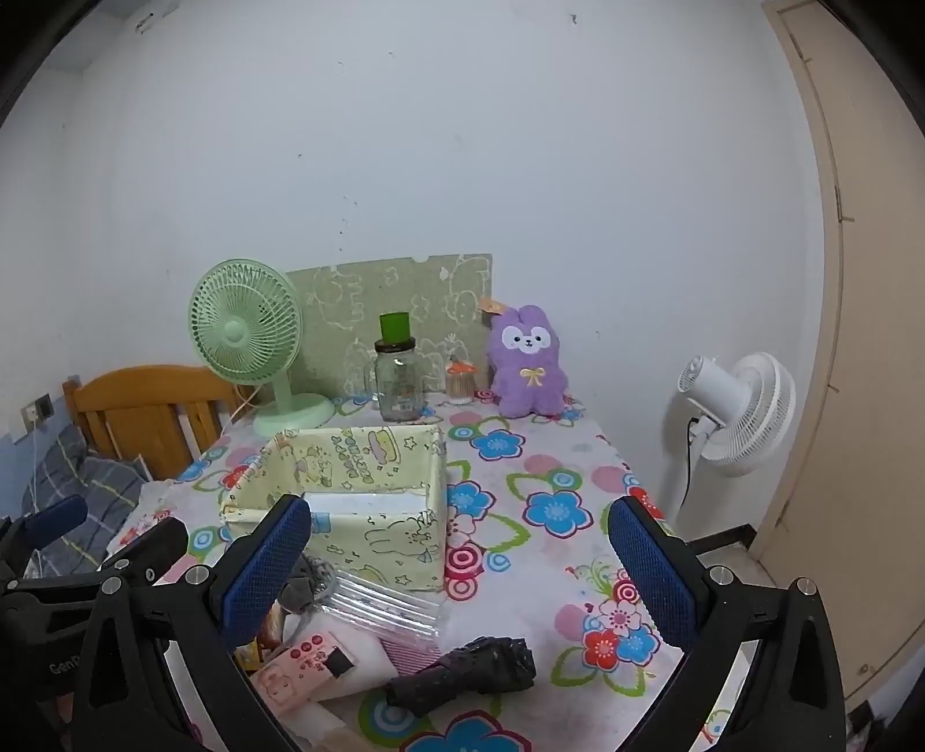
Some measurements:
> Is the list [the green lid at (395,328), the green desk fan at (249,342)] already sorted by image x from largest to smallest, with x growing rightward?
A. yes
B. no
A. yes
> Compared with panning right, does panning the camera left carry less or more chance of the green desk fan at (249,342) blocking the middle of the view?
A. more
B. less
A. more
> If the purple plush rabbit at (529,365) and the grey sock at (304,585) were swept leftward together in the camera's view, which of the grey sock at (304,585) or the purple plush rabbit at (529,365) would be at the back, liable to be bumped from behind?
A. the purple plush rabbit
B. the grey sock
A. the purple plush rabbit
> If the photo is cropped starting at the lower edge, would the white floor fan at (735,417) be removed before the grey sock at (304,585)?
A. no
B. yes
A. no
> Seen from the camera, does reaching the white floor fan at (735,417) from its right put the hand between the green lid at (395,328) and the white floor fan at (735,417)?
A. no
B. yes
A. no
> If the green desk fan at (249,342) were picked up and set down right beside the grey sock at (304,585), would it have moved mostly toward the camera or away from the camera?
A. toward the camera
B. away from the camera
A. toward the camera
